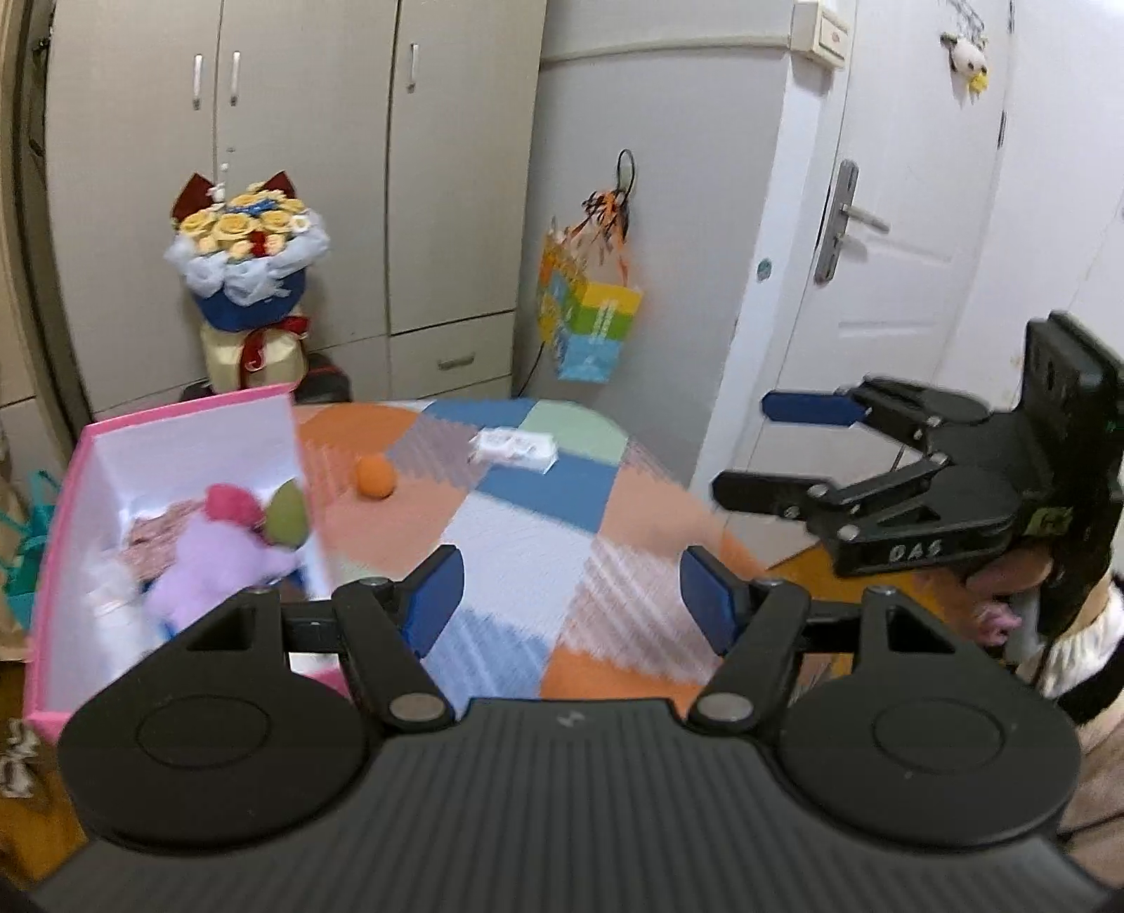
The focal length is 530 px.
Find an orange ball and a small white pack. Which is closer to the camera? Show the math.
Orange ball: pixel (375, 476), depth ≈ 45.6 cm
Small white pack: pixel (514, 448), depth ≈ 53.5 cm
Compare the depths: 45.6 < 53.5
Closer to the camera: orange ball
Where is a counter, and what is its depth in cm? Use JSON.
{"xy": [534, 520], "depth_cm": 47.3}
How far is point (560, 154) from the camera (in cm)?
105.7
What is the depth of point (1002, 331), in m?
1.067
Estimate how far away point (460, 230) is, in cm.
109.3
